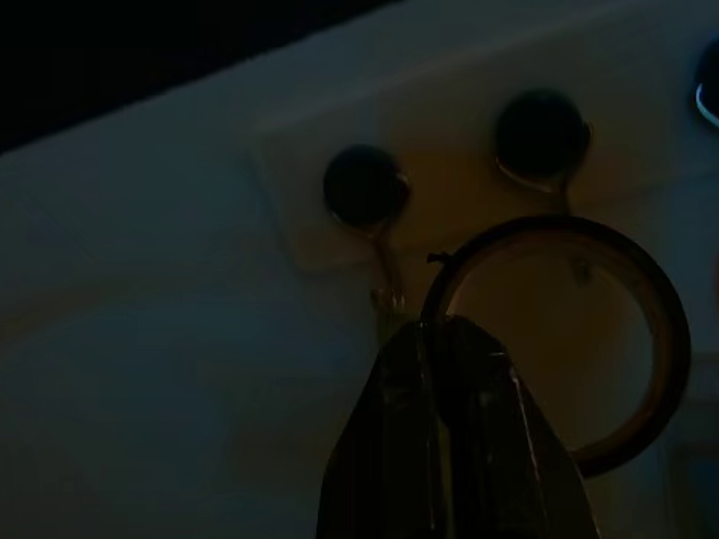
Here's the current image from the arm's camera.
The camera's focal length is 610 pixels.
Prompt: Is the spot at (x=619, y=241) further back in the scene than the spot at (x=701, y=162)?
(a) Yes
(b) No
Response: b

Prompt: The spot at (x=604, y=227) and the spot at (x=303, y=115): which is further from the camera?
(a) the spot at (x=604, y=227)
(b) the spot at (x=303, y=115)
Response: b

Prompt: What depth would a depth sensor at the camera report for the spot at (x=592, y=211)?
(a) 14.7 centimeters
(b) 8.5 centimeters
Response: a

